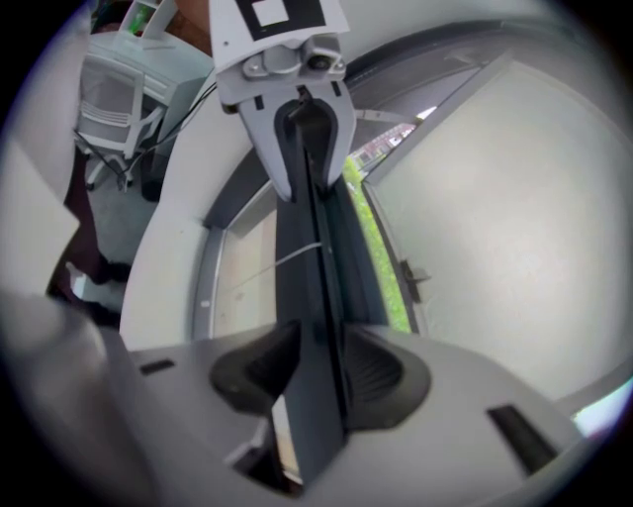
Of point [398, 200] and point [202, 192], nearest the camera position is point [398, 200].
Point [326, 303] lies at a distance from point [210, 330] of about 26.4 in.
Looking through the camera, point [326, 303] is about 4.7 in away.
The distance between the lens and point [420, 154] is 14.8 in.
Looking through the camera, point [208, 213] is about 25.3 in away.
Looking through the camera, point [206, 163] is about 17.0 in away.
Taking depth into account, point [420, 154] and point [202, 192] are 33.8 in apart.
